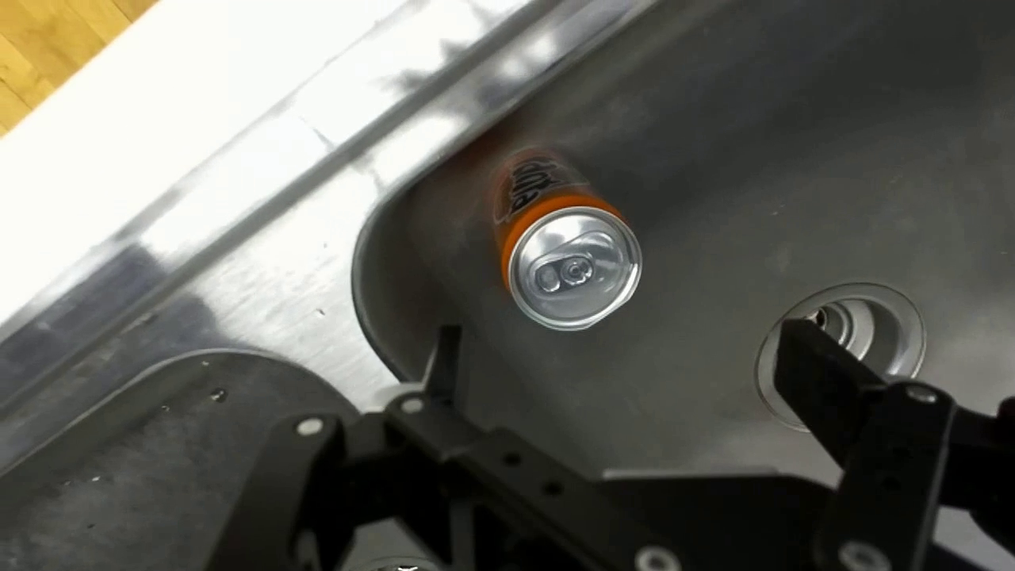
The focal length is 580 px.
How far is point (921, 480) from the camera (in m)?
0.087
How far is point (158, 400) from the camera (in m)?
0.359
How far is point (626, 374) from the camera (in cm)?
38.2
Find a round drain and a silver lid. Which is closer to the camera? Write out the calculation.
Round drain: pixel (865, 314), depth ≈ 40.3 cm
Silver lid: pixel (576, 256), depth ≈ 22.8 cm
Comparison: 22.8 < 40.3
Closer to the camera: silver lid
